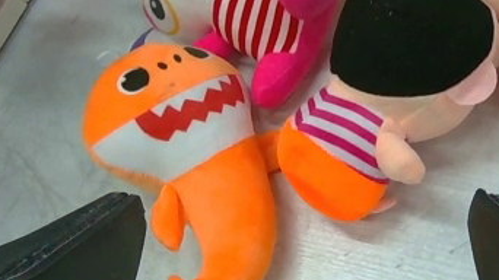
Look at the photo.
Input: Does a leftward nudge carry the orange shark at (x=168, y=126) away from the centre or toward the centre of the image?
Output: Away from the centre
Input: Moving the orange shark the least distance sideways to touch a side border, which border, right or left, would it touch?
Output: Left
